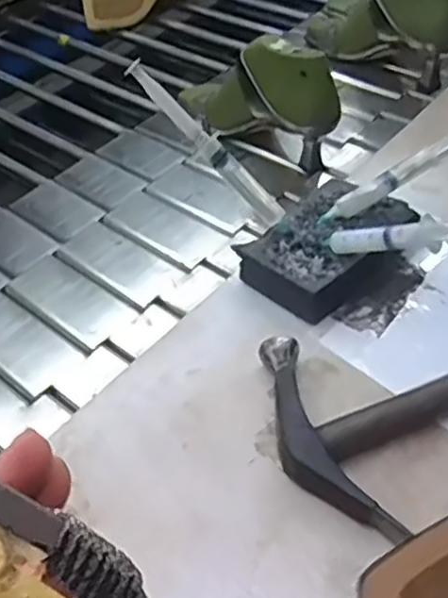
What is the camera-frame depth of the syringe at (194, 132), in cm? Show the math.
Opposite edges: (129, 64), (278, 220)
True size parallel to the image plane ≈ 16.0 cm
Size in the image = √((278 − 129)² + (220 − 64)²) = 216 px
Focal length ≈ 690 px
Depth = focal length × true size ÷ size in the image = 690 × 16.0 ÷ 216 = 51.1 cm
